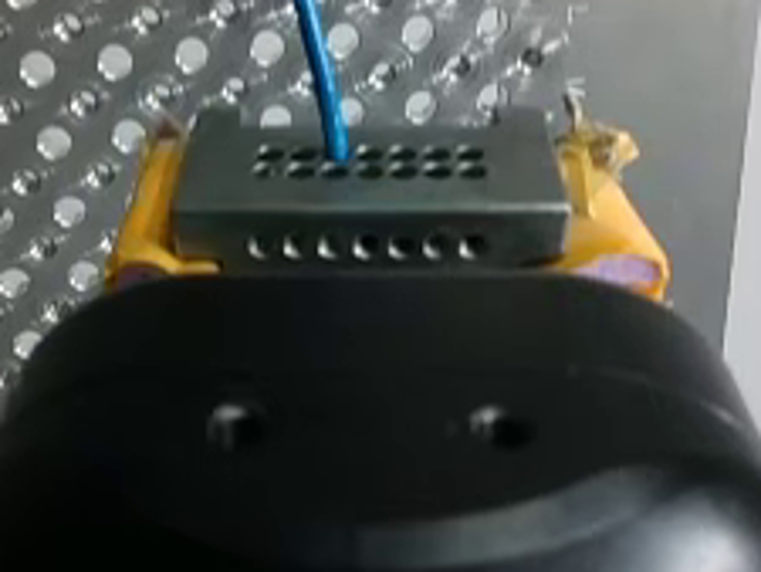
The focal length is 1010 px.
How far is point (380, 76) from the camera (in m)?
0.276
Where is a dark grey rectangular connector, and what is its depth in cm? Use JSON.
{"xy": [448, 198], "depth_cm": 12.2}
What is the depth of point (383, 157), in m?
0.128
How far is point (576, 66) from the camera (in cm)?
28.0
